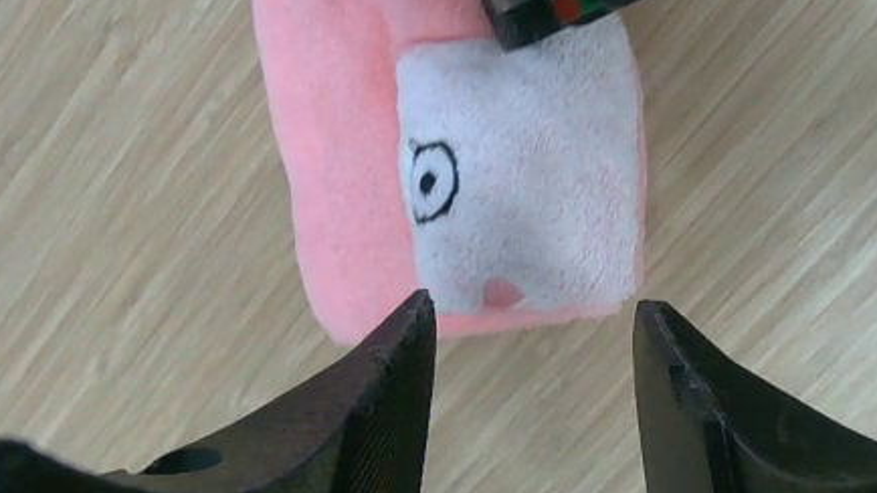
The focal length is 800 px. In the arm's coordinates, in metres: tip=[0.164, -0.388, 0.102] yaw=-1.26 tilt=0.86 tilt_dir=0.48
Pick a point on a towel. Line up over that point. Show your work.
Towel: pixel (461, 168)
Going straight down, the gripper lands at: (584, 286)
Error right in the picture ~ -0.028 m
Error up in the picture ~ 0.030 m
Picture right, in the arm's axes = (cos(yaw), sin(yaw)) = (cos(-1.26), sin(-1.26)) = (0.306, -0.952)
Picture up, in the arm's axes = (-sin(yaw), cos(yaw)) = (0.952, 0.306)
Move = error right * picture right + error up * picture up = -0.028 * (0.306, -0.952) + 0.030 * (0.952, 0.306) = (0.020, 0.036) m
New position = tip + move = (0.164, -0.388) + (0.020, 0.036) = (0.184, -0.352) m
Length of the move = sqrt(0.020**2 + 0.036**2) = 0.041 m
Lined up already (within 0.02 m)? 0.041 >= 0.02, so no
